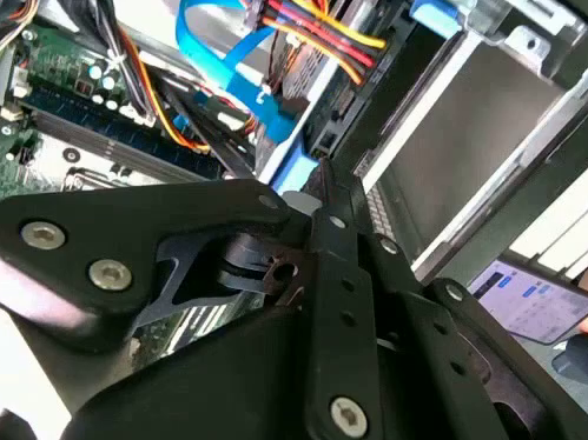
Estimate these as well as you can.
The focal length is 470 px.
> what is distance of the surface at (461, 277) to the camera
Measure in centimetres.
20.9 centimetres
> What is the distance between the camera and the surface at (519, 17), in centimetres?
15.9 centimetres
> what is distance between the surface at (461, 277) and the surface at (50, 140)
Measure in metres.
0.288 metres
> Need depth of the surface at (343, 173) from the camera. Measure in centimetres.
15.9 centimetres
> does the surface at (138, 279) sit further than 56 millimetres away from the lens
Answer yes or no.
Yes
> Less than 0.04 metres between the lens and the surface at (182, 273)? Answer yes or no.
No
